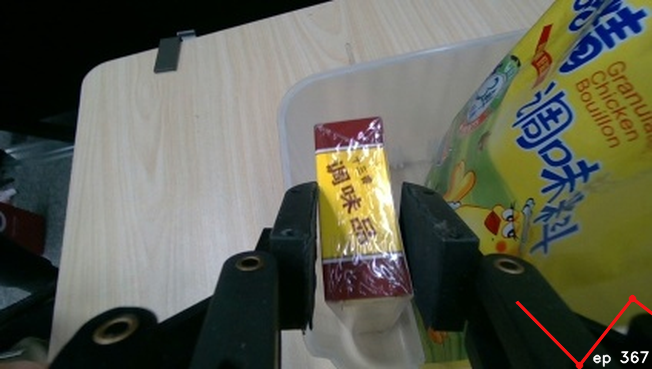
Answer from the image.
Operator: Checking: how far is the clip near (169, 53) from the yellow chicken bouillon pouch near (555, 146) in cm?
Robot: approximately 33.8 centimetres
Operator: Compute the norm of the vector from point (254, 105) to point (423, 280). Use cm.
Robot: approximately 24.3 centimetres
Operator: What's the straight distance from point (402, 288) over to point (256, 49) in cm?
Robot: approximately 29.7 centimetres
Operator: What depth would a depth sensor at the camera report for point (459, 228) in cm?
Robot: approximately 7.2 centimetres
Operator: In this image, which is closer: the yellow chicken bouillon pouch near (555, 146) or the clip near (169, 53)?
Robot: the yellow chicken bouillon pouch
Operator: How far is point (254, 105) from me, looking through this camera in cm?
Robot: approximately 28.7 centimetres
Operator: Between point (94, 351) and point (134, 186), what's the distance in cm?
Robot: approximately 24.5 centimetres
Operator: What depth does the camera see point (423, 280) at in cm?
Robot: approximately 7.8 centimetres
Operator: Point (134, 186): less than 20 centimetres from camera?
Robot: nope
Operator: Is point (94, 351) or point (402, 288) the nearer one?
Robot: point (94, 351)
